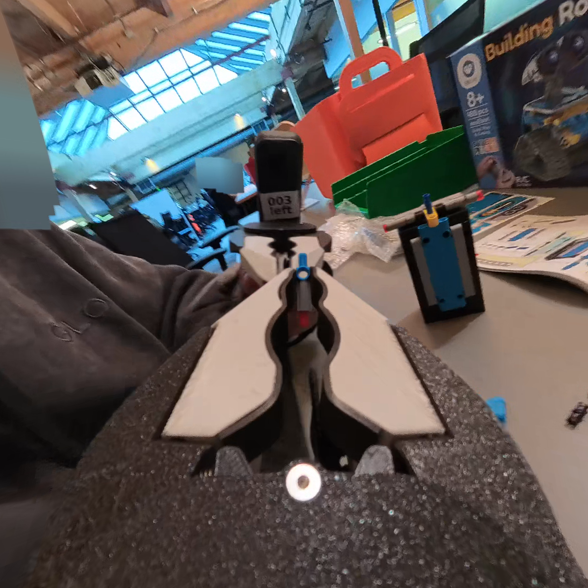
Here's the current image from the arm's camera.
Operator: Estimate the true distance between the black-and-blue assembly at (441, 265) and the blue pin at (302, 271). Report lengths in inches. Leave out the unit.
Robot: 6.5
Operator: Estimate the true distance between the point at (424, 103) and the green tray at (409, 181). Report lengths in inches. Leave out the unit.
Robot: 12.9
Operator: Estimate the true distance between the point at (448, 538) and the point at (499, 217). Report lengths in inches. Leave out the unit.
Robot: 19.0
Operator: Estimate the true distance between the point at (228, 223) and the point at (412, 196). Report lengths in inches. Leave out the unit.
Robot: 128.4
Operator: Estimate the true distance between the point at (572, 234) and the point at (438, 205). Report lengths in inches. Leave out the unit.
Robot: 6.8
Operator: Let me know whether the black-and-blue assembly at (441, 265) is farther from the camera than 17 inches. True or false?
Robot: False
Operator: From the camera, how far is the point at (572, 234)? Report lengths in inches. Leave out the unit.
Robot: 11.2
